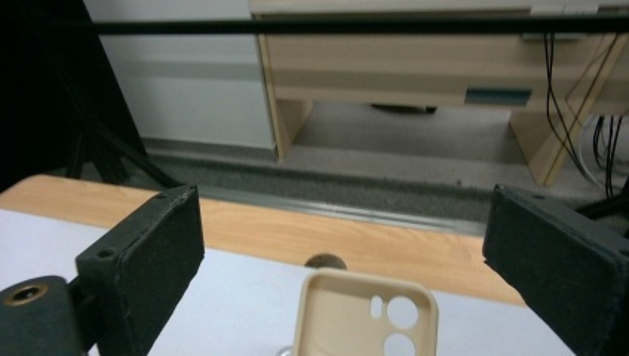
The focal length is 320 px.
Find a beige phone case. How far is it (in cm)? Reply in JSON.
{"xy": [346, 328], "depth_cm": 19.8}
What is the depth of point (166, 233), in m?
0.08
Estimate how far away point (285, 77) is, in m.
1.36
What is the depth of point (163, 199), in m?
0.08
